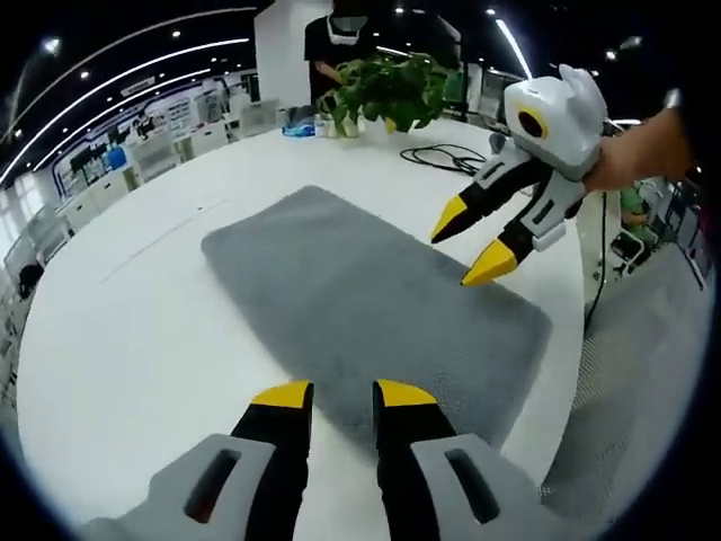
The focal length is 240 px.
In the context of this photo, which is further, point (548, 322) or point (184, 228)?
point (184, 228)

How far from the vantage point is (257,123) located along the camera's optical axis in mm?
2157

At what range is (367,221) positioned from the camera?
31.8cm

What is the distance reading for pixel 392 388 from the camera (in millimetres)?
98

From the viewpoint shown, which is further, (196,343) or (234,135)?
(234,135)

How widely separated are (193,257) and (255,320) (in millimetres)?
162

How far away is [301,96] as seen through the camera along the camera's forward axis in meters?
2.549

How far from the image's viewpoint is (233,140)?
2.121m

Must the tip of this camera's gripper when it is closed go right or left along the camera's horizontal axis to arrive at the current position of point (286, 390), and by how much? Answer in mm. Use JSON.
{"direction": "left", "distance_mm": 27}

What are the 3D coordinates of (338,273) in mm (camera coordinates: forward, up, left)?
(247, 1, 16)

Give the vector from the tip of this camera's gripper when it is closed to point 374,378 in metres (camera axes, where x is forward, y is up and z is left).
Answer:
(0.042, -0.027, -0.018)

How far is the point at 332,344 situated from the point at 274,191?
0.330 meters

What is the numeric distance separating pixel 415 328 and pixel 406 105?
0.549m

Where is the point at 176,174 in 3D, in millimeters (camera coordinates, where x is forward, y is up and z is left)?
(621, 355, 631)

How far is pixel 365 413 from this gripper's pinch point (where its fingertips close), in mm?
53

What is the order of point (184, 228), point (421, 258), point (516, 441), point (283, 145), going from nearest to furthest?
point (516, 441)
point (421, 258)
point (184, 228)
point (283, 145)

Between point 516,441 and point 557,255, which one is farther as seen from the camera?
point 557,255

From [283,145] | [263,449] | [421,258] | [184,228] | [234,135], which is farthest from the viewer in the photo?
[234,135]

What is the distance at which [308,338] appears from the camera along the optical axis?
0.632ft

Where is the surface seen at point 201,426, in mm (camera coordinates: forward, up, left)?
(129, -119, 119)

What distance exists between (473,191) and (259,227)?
0.891 feet

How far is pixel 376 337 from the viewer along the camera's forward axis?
0.192m

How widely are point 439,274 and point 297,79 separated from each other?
354.1 cm

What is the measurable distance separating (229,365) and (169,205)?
472mm

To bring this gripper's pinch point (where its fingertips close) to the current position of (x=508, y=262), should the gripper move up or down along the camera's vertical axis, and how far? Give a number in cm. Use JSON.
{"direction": "up", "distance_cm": 5.9}

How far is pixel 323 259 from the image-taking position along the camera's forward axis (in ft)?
0.860

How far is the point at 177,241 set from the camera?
30.6cm
